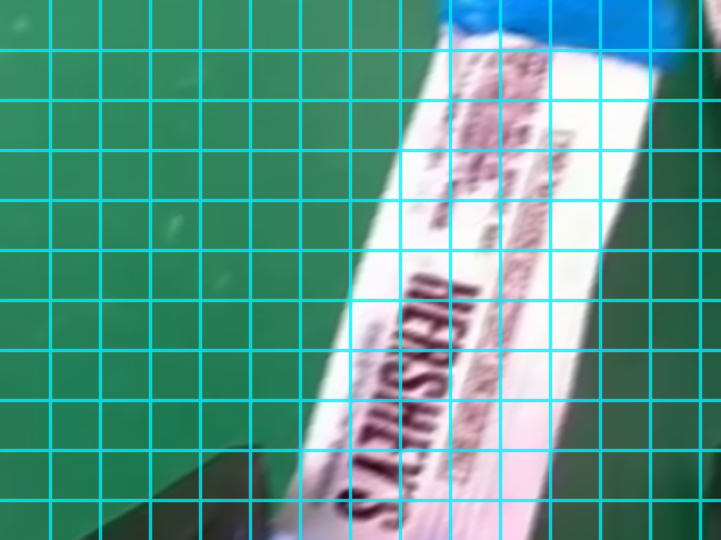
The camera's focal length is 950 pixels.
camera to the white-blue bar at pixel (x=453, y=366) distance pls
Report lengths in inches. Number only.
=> 4.4
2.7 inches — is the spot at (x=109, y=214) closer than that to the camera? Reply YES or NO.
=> NO
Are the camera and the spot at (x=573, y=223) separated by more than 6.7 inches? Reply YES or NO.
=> NO
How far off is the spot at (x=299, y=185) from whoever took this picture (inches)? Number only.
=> 5.2
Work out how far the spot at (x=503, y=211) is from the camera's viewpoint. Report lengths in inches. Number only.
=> 4.6
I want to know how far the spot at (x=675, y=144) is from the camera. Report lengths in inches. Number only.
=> 5.0
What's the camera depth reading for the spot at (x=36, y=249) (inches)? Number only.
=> 5.2
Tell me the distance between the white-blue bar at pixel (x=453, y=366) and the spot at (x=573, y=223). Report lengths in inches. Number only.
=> 0.9
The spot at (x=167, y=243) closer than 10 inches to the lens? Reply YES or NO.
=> YES
